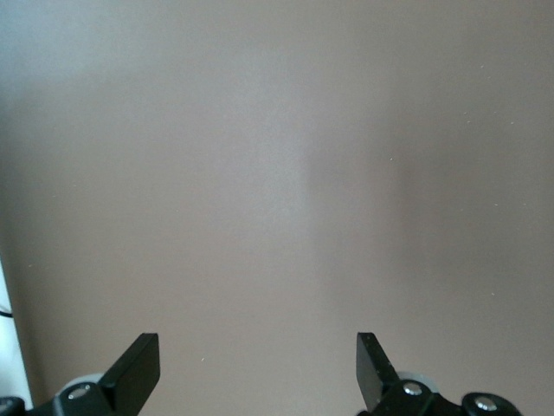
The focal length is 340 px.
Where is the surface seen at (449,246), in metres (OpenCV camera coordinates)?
(0.192, 0.039, 0.376)

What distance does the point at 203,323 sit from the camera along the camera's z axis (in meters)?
0.441

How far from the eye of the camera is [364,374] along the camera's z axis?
0.437 ft

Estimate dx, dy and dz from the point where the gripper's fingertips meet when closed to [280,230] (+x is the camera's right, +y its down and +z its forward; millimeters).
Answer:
(11, -39, 241)

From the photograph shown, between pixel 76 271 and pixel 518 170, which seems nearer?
pixel 518 170

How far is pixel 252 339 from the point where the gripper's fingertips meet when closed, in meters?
0.289

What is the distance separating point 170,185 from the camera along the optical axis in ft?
1.373

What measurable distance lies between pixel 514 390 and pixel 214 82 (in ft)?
1.645

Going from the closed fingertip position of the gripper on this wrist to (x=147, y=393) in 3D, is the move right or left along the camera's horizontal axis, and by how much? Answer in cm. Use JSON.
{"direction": "left", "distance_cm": 4.5}

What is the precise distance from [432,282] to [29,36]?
57.5 cm

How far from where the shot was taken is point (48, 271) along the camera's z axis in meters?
0.467

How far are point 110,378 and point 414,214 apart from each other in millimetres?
340

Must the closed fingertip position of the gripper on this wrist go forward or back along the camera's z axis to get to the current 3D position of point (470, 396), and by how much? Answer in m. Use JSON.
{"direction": "back", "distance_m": 0.065}

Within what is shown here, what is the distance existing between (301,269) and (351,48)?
0.836ft

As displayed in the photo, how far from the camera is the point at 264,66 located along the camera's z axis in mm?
379

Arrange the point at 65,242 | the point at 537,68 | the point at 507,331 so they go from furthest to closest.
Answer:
the point at 65,242, the point at 507,331, the point at 537,68

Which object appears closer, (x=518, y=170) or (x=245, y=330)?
(x=518, y=170)

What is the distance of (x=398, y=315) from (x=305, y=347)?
0.122 meters

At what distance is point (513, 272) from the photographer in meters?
0.369

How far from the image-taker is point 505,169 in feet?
1.163

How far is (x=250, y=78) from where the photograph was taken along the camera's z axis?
38.3 centimetres

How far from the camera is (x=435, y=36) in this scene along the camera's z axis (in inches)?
13.61

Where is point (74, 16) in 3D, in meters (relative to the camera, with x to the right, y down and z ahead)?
(-0.249, -0.238, 0.405)

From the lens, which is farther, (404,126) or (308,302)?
(308,302)

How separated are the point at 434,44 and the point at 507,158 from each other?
0.143 metres

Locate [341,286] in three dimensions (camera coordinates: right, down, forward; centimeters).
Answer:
(7.4, 9.0, 40.3)

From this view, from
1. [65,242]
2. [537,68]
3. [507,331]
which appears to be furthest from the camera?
[65,242]
